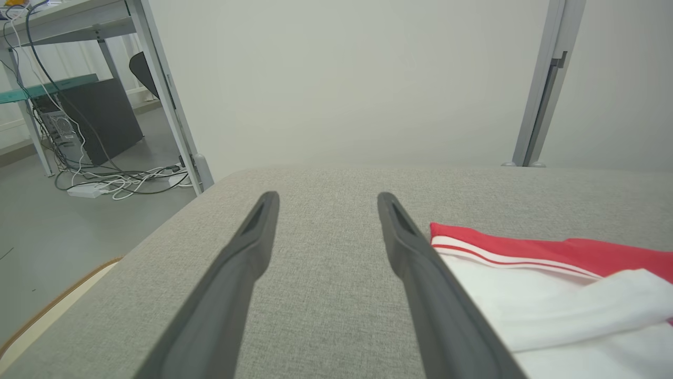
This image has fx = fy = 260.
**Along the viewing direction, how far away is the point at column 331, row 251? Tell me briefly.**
Depth: 0.264 m.

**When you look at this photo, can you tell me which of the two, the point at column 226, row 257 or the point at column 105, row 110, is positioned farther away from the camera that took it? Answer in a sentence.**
The point at column 105, row 110 is the more distant one.

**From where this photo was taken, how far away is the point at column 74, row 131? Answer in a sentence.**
It's about 1.609 m away.

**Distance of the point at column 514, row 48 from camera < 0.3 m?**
No.

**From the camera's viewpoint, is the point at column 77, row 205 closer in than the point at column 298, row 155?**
No.

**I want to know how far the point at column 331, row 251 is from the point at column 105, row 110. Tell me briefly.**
Best guess: 2.209 m.

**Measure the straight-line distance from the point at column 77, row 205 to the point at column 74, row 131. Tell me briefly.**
About 0.652 m apart.

